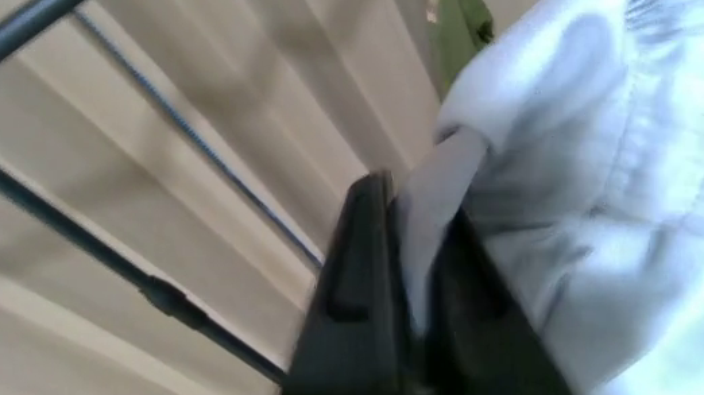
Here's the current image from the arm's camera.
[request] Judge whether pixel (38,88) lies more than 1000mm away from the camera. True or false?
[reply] False.
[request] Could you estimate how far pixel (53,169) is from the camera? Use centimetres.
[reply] 69.1cm or so.
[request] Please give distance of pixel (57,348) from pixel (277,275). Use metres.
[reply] About 0.470m, straight-line.
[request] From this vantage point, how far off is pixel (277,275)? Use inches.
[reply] About 39.9in.
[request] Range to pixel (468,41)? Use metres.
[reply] Depth: 0.776m.
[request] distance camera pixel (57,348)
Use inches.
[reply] About 36.4in.
